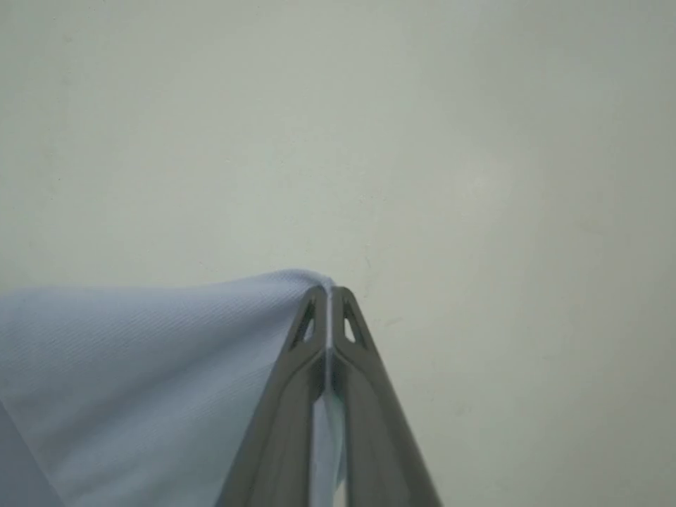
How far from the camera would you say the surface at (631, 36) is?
29.1 centimetres

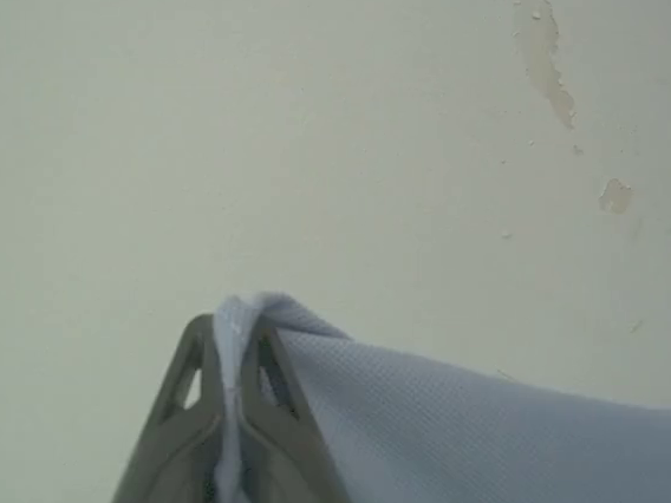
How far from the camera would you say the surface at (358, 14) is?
35.6 centimetres

